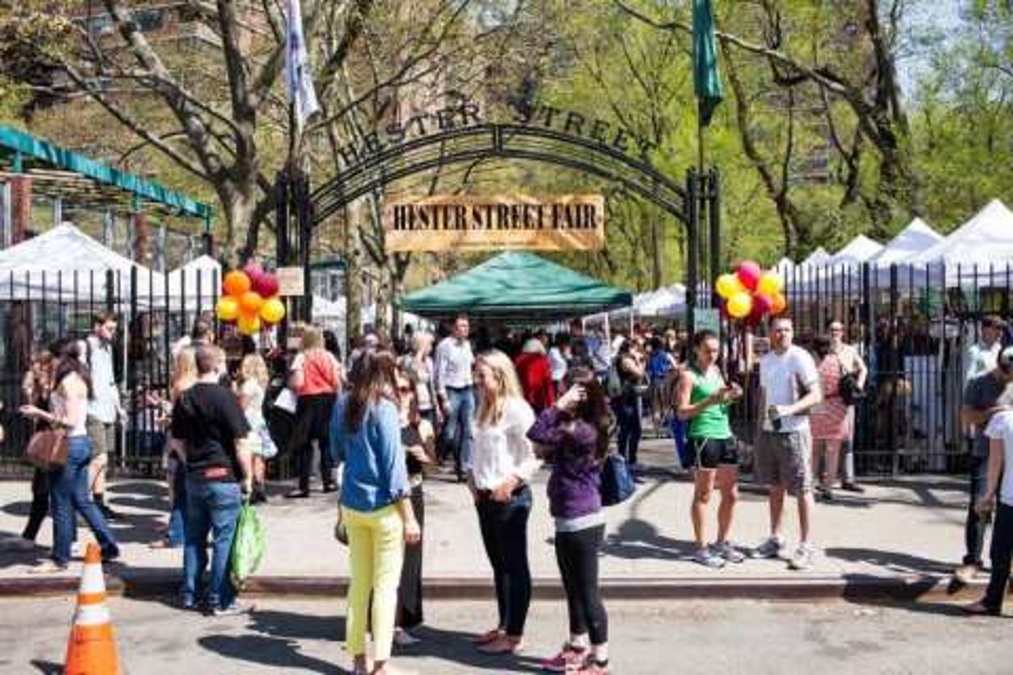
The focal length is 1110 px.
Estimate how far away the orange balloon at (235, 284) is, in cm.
1156.2
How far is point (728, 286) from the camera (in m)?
10.820
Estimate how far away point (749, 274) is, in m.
10.887
